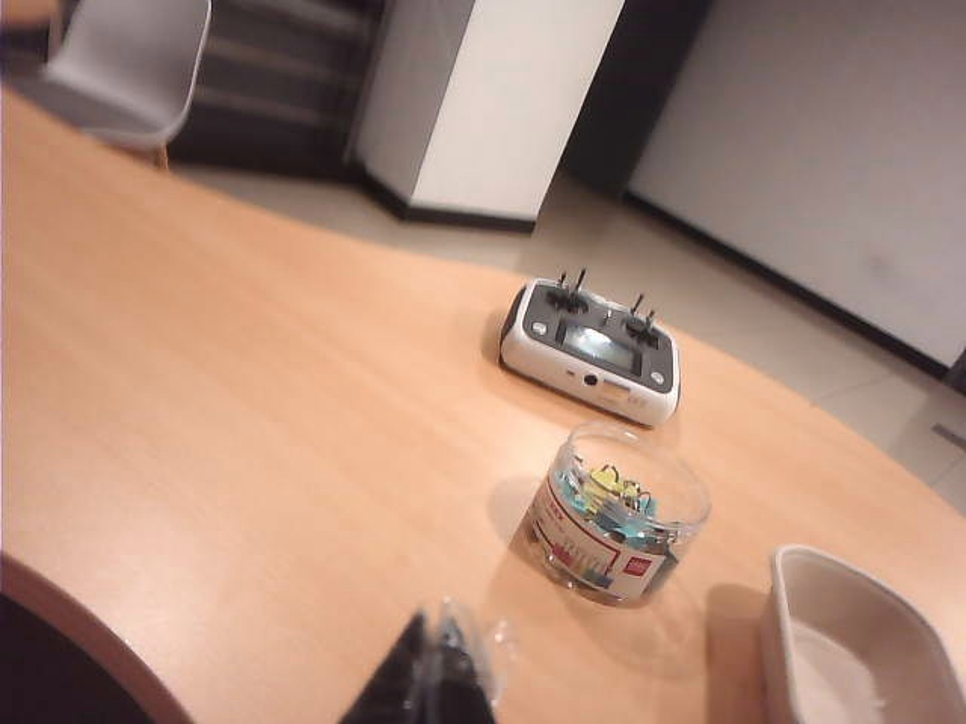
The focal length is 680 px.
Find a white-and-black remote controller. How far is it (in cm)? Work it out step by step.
Location: (571, 340)
Edge pixels: (511, 305), (679, 375)
Apparent size = sqrt((679 - 511)**2 + (375 - 305)**2) = 182 px
Actual size ~ 17.2 cm
Distance from the camera = focal length * actual size / apparent size = 680 * 17.2 / 182 = 64.3 cm
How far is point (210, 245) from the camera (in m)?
0.64
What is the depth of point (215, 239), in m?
0.65
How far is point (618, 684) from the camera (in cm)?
36.7
